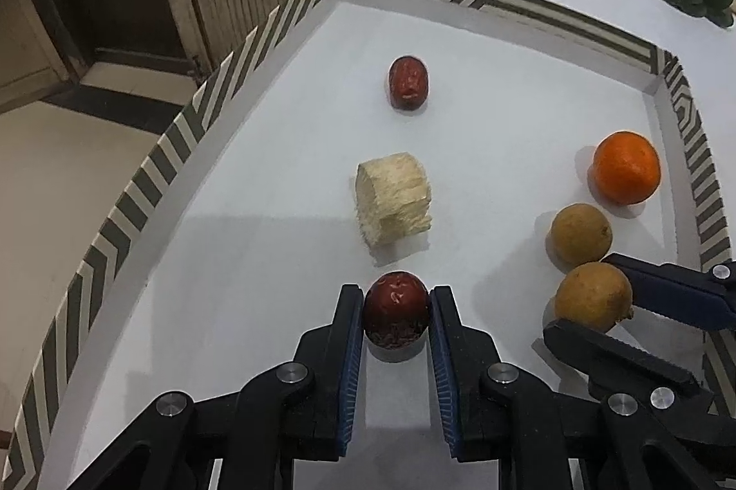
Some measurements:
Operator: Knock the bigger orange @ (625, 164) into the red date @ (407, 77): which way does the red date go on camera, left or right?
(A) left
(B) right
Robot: A
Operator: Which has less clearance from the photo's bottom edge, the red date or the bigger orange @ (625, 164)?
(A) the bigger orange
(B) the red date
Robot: A
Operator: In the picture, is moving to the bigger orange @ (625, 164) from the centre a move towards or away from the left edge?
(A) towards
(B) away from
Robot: B
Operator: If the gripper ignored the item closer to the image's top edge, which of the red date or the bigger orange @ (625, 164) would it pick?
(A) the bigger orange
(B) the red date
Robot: A
